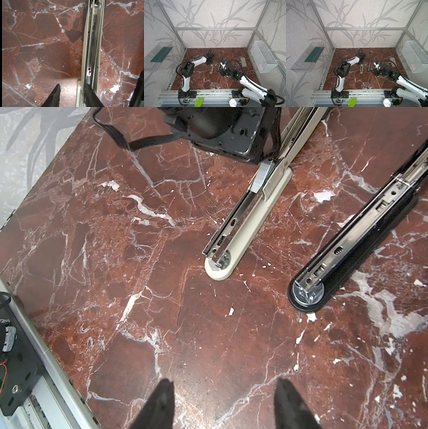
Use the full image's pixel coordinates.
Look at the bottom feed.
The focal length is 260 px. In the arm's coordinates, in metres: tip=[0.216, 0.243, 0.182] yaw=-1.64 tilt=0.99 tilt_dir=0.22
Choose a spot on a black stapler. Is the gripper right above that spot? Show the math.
Black stapler: pixel (401, 184)
Spot straight below the gripper: (294, 383)
Error right in the picture ~ 0.122 m
Error up in the picture ~ 0.153 m
Picture right, in the arm's axes = (cos(yaw), sin(yaw)) = (cos(-1.64), sin(-1.64)) = (-0.069, -0.998)
Picture up, in the arm's axes = (-sin(yaw), cos(yaw)) = (0.998, -0.069)
Move = error right * picture right + error up * picture up = 0.122 * (-0.069, -0.998) + 0.153 * (0.998, -0.069) = (0.144, -0.132) m
New position = tip + move = (0.216, 0.243) + (0.144, -0.132) = (0.360, 0.111) m
Distance to move = sqrt(0.144**2 + (-0.132)**2) = 0.195 m
Lined up (within 0.02 m)? 0.195 >= 0.02, so no
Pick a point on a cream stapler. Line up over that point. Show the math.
Cream stapler: pixel (245, 224)
Spot straight below the gripper: (294, 383)
Error right in the picture ~ -0.034 m
Error up in the picture ~ 0.154 m
Picture right, in the arm's axes = (cos(yaw), sin(yaw)) = (cos(-1.64), sin(-1.64)) = (-0.069, -0.998)
Picture up, in the arm's axes = (-sin(yaw), cos(yaw)) = (0.998, -0.069)
Move = error right * picture right + error up * picture up = -0.034 * (-0.069, -0.998) + 0.154 * (0.998, -0.069) = (0.156, 0.023) m
New position = tip + move = (0.216, 0.243) + (0.156, 0.023) = (0.372, 0.266) m
Distance to move = sqrt(0.156**2 + 0.023**2) = 0.158 m
Lined up before the move (within 0.02 m)? 0.158 >= 0.02, so no
